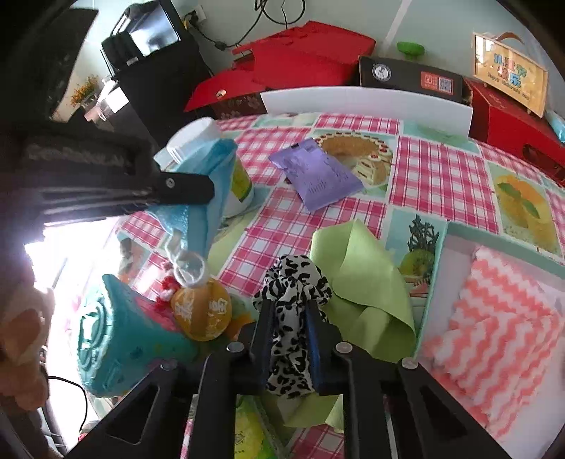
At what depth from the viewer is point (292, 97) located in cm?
34.9

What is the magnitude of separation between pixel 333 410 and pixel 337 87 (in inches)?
16.72

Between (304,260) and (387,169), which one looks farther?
(387,169)

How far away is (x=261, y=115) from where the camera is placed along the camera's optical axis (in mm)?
351

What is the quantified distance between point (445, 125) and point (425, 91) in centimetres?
6.5

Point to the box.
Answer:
(438, 268)

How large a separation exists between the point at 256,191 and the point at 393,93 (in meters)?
0.277

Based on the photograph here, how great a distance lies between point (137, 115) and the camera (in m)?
0.450

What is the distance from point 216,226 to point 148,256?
0.178m

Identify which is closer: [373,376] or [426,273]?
[373,376]

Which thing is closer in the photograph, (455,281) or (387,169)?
(455,281)

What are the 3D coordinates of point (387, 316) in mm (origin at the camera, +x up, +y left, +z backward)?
(-38, -57, -110)

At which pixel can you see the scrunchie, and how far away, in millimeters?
[291,282], 126 millimeters

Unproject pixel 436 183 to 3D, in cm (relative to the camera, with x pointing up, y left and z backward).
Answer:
(6.9, -15.8, -18.0)

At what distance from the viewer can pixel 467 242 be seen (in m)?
0.125

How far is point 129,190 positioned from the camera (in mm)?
58

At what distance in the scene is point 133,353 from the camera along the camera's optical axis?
98mm

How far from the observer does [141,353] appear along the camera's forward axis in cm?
10.4

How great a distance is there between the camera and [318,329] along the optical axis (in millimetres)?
97
